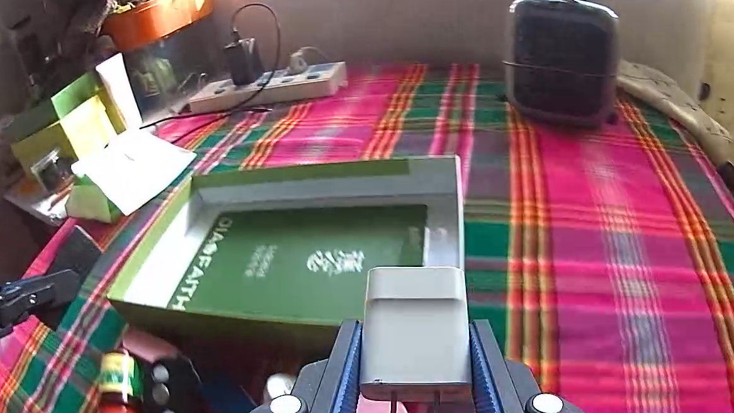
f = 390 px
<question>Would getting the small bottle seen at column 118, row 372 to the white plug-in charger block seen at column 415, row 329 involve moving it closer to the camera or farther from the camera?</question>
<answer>closer</answer>
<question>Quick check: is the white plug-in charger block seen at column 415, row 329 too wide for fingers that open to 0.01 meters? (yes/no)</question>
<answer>yes</answer>
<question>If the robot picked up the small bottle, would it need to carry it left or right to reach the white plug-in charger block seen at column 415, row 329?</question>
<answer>right</answer>
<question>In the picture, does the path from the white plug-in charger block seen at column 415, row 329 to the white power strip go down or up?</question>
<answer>up</answer>
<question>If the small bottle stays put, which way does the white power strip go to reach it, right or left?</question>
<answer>left</answer>
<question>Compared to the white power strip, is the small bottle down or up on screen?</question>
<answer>down</answer>
